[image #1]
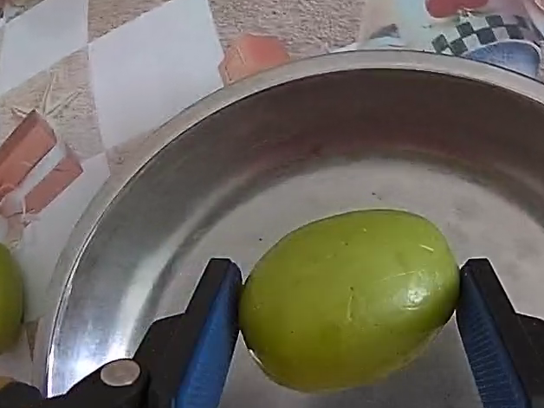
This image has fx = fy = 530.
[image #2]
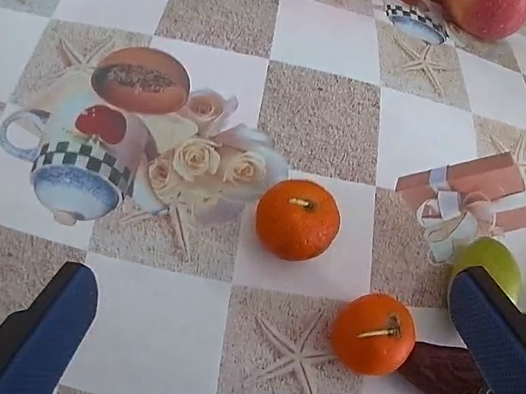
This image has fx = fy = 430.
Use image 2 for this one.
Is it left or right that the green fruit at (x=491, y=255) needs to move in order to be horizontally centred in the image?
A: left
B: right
A: left
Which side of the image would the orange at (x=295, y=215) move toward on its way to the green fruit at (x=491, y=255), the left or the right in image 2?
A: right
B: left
A: right
